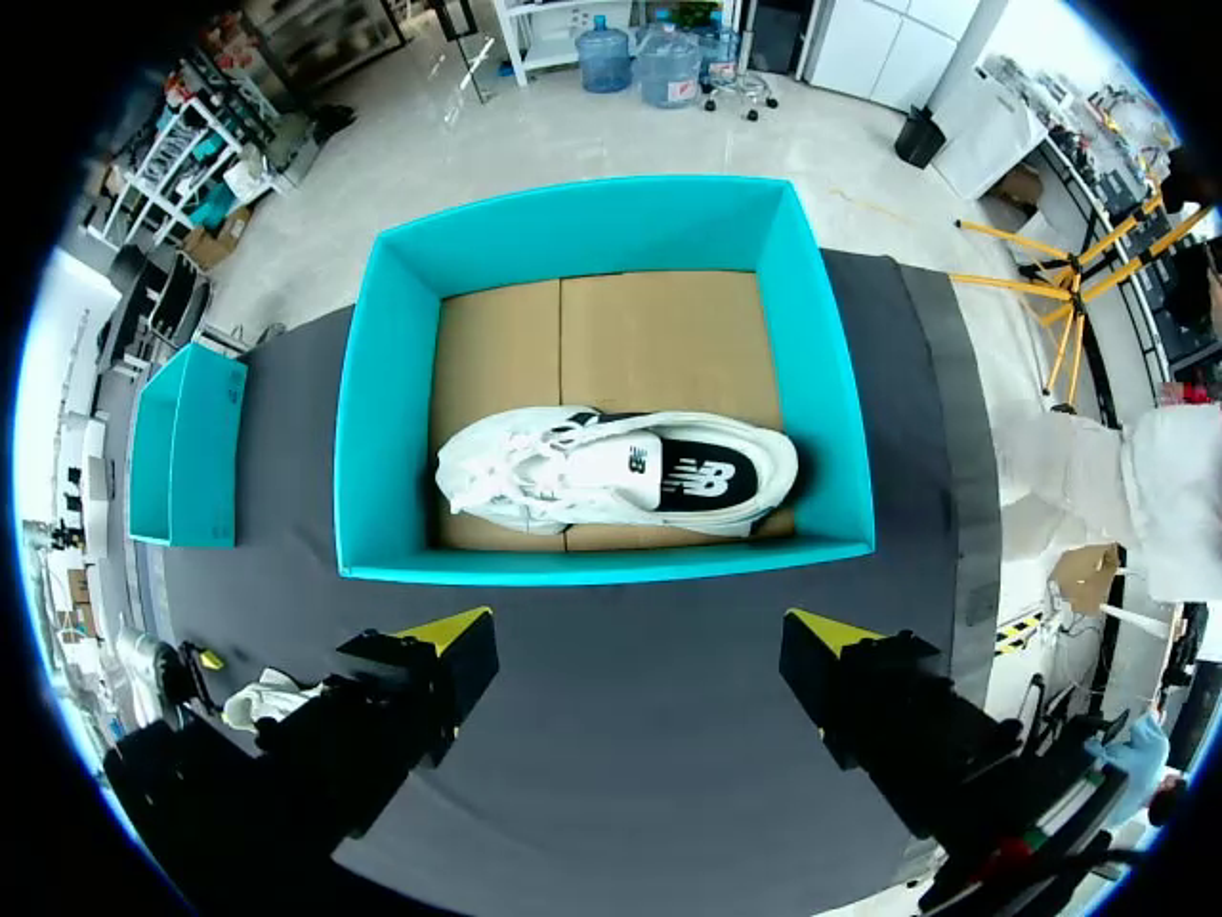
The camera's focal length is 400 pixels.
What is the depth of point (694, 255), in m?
0.36
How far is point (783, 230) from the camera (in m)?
0.29
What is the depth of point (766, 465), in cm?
29.1
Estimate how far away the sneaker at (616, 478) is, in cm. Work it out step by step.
Real span: about 7.3 cm
Endpoints: (616, 523), (617, 416)
Apparent span = sqrt((617 - 616)^2 + (523 - 416)^2) = 107 px
Distance = focal length * real span / apparent span = 400 * 7.3 / 107 = 27.3 cm
